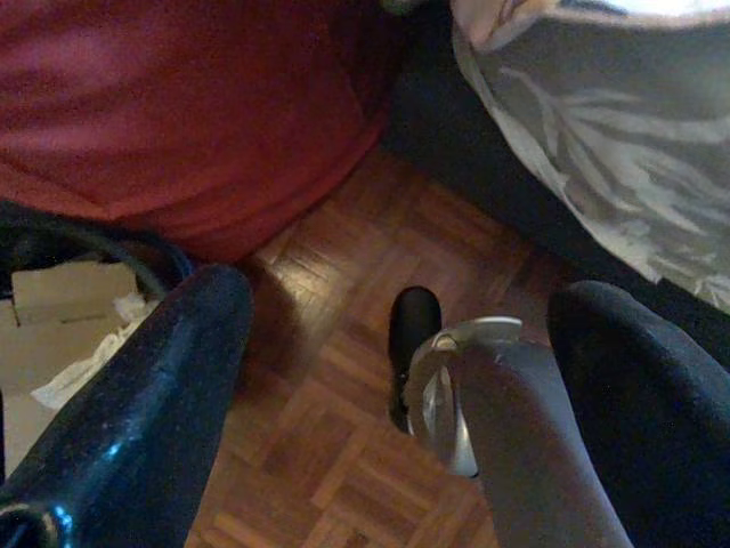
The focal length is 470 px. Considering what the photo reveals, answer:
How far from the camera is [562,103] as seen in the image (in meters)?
0.33

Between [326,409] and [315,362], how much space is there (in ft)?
0.22

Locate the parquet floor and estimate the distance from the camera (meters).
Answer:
(341, 456), 0.636 meters

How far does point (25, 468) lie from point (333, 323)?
59.0 centimetres

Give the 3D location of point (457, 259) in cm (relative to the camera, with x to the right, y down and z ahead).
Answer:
(13.2, -1.7, 64.0)

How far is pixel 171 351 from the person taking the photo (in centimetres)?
6.5

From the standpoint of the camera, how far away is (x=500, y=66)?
347 millimetres

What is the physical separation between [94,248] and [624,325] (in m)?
0.49

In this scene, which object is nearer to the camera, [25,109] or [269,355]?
[25,109]

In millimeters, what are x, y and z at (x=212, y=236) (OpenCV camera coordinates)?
(-162, -37, 496)

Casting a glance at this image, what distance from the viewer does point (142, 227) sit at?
1.349 feet

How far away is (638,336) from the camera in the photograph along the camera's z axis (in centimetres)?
7.2

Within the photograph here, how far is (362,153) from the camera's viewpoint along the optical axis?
601 millimetres

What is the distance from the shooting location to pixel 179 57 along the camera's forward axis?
282mm

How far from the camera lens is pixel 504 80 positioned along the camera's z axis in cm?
35.1

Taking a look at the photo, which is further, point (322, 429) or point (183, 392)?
point (322, 429)

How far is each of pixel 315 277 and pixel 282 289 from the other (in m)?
0.05

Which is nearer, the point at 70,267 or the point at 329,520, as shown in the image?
the point at 70,267
